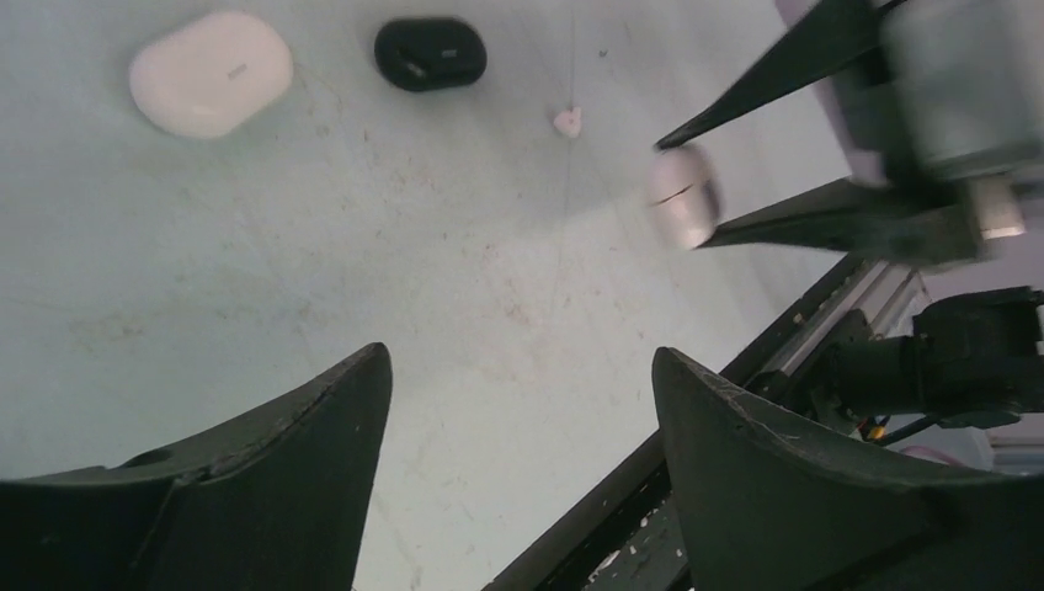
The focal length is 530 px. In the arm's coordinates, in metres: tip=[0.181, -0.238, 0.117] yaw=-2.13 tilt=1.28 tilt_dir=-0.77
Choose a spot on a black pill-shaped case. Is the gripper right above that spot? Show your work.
Black pill-shaped case: at (429, 49)
Going straight down, the gripper lands at: (378, 404)
Error right in the image ≈ 0.000 m
Error up in the image ≈ 0.178 m
Image right, in the arm's axes = (cos(yaw), sin(yaw)) = (cos(-2.13), sin(-2.13)) = (-0.531, -0.848)
Image up, in the arm's axes = (-sin(yaw), cos(yaw)) = (0.848, -0.531)
Move = error right × image right + error up × image up = 0.000 × (-0.531, -0.848) + 0.178 × (0.848, -0.531) = (0.151, -0.095) m
Target = tip + move = (0.181, -0.238) + (0.151, -0.095) = (0.332, -0.333) m
Length of the move = √(0.151² + (-0.095)²) = 0.178 m
Lined up (within 0.02 m)? 0.178 ≥ 0.02, so no
